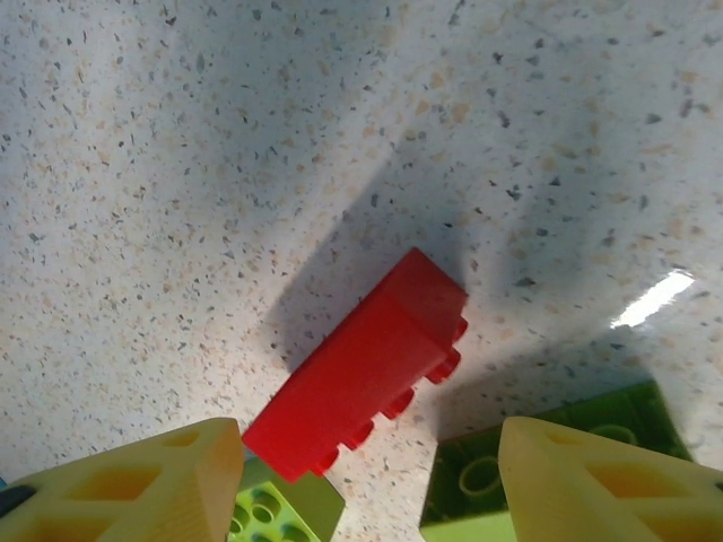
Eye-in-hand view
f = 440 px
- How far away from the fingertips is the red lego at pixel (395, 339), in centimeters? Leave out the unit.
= 2.2
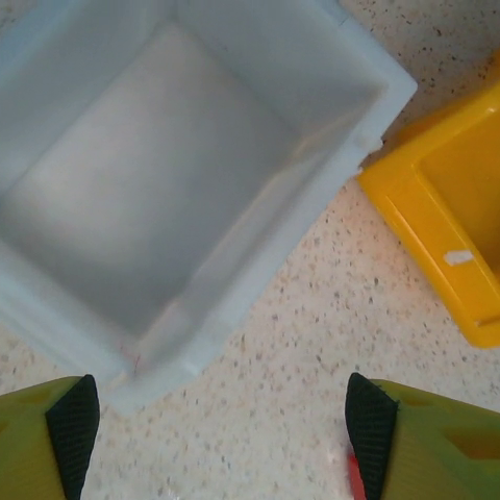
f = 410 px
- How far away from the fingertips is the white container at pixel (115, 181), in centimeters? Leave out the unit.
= 14.6
